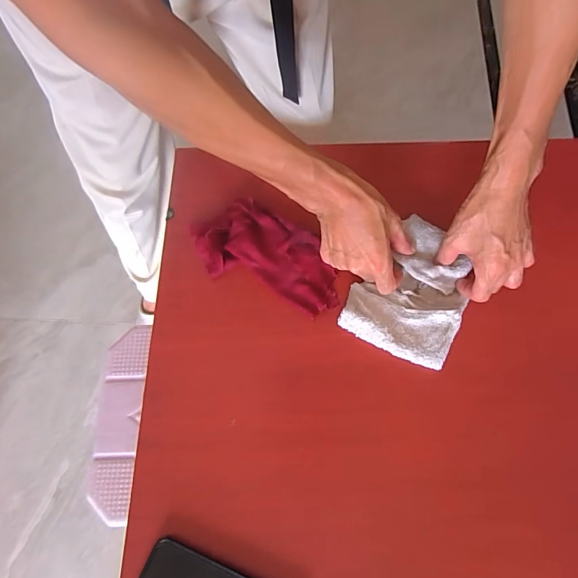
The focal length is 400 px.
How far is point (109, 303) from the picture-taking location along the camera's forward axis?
46.35 inches

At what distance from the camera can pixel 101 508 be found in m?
0.516

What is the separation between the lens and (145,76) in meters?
0.315

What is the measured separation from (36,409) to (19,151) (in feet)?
2.796

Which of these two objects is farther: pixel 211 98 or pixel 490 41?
pixel 490 41

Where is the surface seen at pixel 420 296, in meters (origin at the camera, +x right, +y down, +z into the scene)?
(0.167, 0.011, 0.502)

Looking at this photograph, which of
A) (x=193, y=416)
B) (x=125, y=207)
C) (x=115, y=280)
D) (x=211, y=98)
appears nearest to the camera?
(x=211, y=98)

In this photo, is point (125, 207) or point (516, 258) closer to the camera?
point (516, 258)

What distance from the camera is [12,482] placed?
968mm

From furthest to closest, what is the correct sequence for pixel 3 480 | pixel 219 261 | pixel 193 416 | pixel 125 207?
pixel 3 480 > pixel 125 207 > pixel 219 261 > pixel 193 416

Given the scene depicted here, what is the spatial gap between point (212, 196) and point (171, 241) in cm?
8.9

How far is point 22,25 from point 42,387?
32.66 inches

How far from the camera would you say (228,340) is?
0.524m

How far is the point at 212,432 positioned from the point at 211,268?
21.0 centimetres

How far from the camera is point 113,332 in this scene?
3.761 feet

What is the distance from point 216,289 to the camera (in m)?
0.549

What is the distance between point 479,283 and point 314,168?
0.226 metres

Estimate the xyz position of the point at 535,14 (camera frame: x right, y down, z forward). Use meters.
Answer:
(0.197, -0.217, 0.327)

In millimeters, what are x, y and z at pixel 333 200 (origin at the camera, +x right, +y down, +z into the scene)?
(48, -91, 429)

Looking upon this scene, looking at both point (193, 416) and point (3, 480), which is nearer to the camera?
point (193, 416)

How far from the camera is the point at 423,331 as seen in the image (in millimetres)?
480

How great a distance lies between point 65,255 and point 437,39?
1.506 m

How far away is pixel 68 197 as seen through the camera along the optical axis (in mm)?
1297
